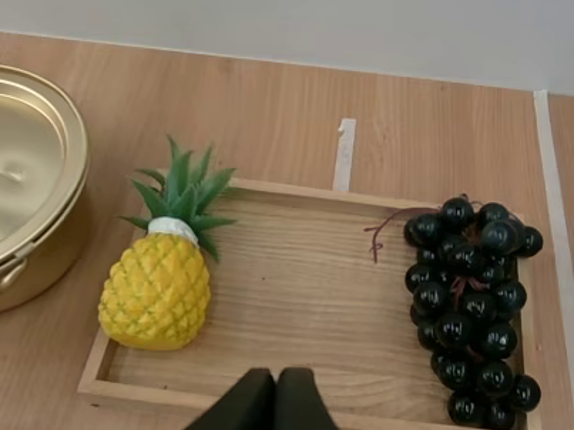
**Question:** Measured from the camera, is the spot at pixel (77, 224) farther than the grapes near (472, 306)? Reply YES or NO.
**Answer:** YES.

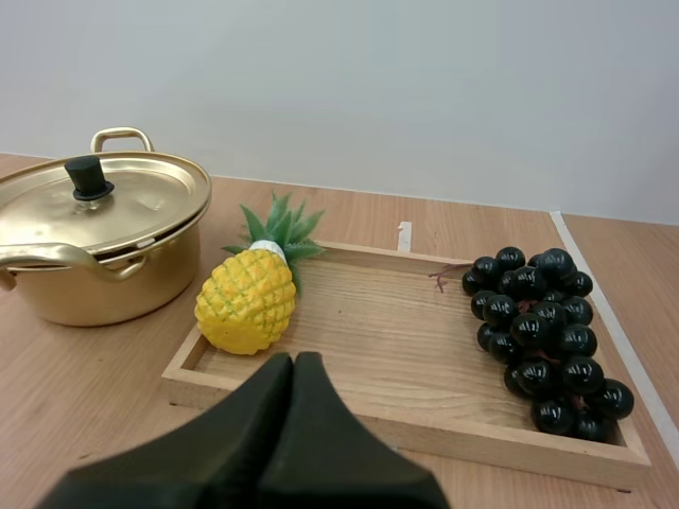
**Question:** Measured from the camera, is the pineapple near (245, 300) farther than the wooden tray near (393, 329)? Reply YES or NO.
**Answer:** NO.

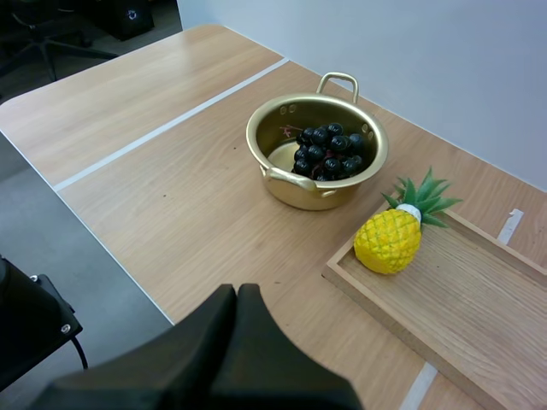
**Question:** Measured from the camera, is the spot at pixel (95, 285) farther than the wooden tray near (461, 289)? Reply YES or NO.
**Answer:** YES.

